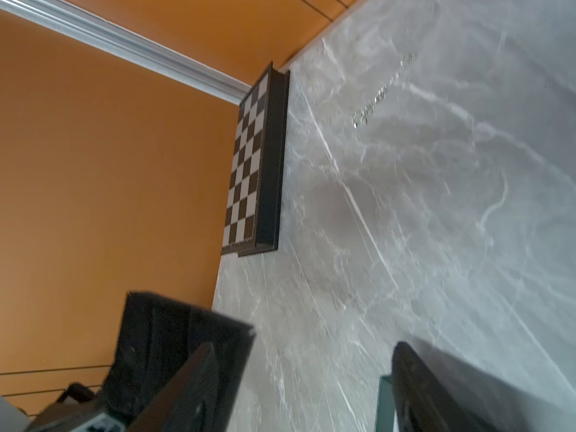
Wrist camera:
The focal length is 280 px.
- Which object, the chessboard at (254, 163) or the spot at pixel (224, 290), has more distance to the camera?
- The spot at pixel (224, 290).
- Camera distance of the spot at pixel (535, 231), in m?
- 0.164 m.
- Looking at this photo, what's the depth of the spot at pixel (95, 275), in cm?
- 60.9 cm.
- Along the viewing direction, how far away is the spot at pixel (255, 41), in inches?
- 21.2 in.
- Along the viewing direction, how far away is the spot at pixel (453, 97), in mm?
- 222 mm.
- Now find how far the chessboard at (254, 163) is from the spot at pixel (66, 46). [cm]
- 46.1 cm.
